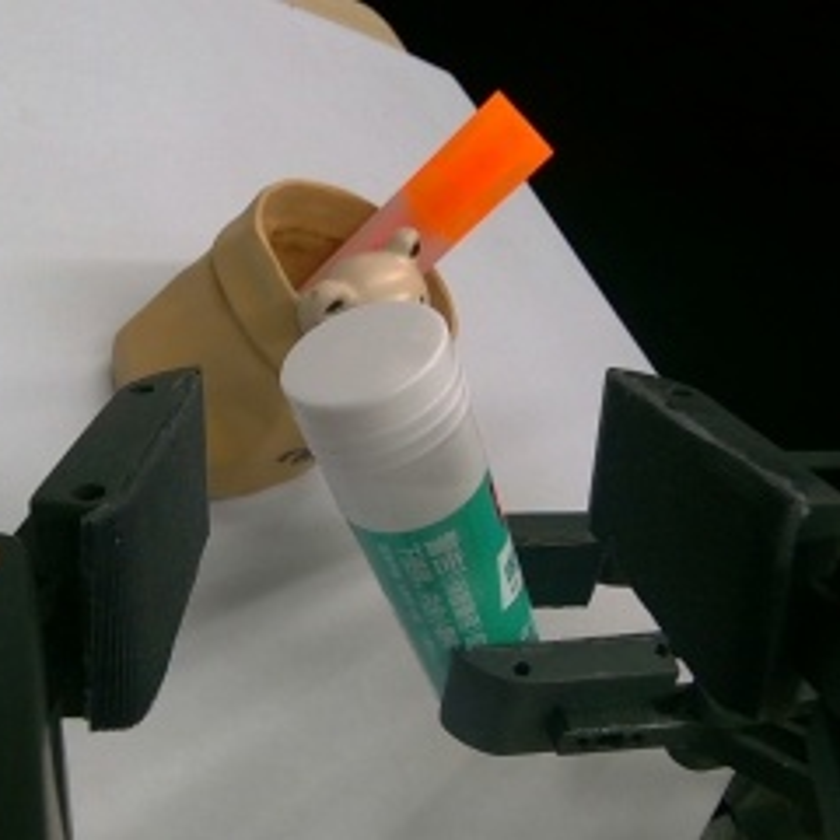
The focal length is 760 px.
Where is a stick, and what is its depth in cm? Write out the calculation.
Location: (411, 526)
Edges: (346, 519), (483, 464)
Apparent size = √((483 − 346)² + (519 − 464)²) = 148 px
Physical size ≈ 2.4 cm
Distance = focal length × physical size / apparent size = 760 × 2.4 / 148 = 12.3 cm
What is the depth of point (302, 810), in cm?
20.5
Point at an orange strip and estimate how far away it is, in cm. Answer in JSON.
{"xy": [467, 169], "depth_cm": 22.1}
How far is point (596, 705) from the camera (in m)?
0.137
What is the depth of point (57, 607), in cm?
7.1
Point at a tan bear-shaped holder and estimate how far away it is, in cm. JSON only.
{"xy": [215, 330], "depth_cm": 20.5}
